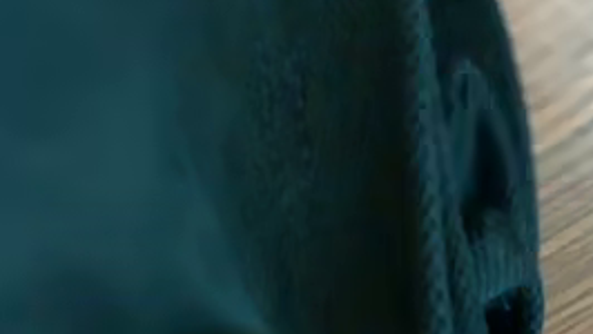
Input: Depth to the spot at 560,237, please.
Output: 12.9 centimetres
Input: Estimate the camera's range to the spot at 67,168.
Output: 13.1 centimetres
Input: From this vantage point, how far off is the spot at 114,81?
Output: 12.4 centimetres
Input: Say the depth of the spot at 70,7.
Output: 11.7 centimetres
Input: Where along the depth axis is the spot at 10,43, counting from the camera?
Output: 11.9 centimetres
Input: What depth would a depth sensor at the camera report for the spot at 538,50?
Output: 11.5 centimetres
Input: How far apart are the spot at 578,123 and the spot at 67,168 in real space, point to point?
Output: 8.7 centimetres
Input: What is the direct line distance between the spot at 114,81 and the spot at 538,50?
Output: 6.9 centimetres
